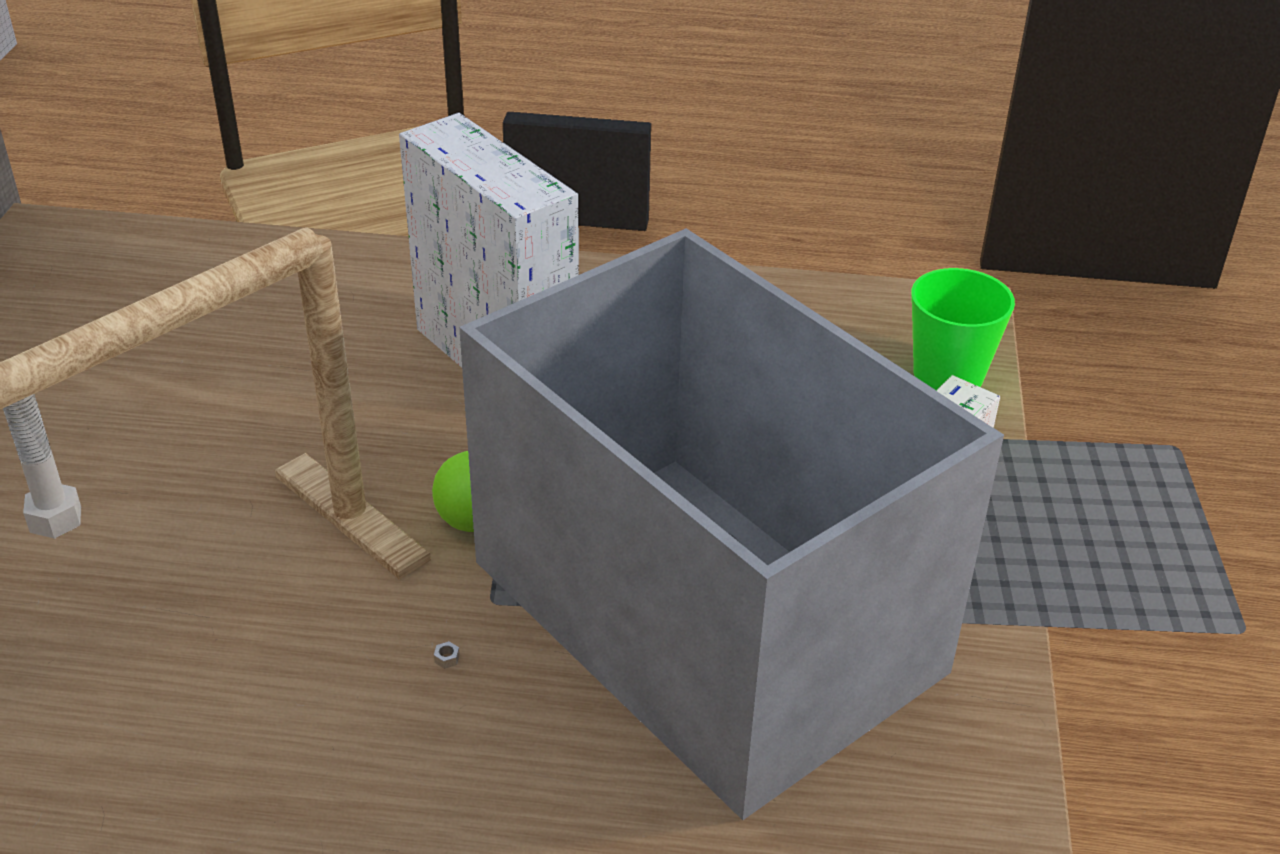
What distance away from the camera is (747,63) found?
3814 millimetres

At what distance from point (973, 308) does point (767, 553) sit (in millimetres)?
329

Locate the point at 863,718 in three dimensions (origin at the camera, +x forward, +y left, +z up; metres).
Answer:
(1.016, -0.150, -0.195)

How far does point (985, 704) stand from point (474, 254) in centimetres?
53.2

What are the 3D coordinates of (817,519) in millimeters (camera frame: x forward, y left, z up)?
(1114, -131, -68)

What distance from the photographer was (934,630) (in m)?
1.017

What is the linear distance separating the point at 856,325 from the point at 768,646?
580 millimetres

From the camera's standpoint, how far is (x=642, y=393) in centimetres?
116.5

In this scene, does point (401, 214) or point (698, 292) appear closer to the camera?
point (698, 292)

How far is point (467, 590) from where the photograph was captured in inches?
44.41

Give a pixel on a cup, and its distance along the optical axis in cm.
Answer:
(956, 341), 126.9 cm

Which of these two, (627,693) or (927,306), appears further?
(927,306)

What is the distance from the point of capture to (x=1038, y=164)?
2.942 m

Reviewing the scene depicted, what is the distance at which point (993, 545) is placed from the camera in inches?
46.25

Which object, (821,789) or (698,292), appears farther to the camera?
(698,292)

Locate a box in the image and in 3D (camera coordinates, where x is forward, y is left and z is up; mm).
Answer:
(480, 227), at (1204, 127, 159)

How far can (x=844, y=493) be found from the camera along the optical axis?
42.33 inches

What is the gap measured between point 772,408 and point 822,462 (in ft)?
0.183

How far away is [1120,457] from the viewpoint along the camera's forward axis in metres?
1.259
